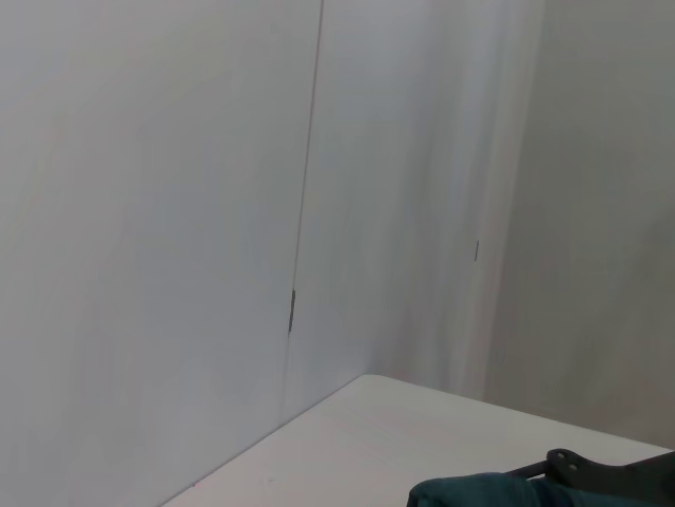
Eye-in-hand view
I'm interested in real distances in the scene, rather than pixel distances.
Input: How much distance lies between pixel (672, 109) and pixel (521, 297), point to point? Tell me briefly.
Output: They're about 0.53 m apart.
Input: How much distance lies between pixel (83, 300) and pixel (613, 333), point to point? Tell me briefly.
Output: They're about 1.39 m apart.
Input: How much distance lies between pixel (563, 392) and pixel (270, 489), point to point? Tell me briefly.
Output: They're about 1.21 m apart.
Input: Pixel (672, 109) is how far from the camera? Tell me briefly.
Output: I'd say 1.42 m.
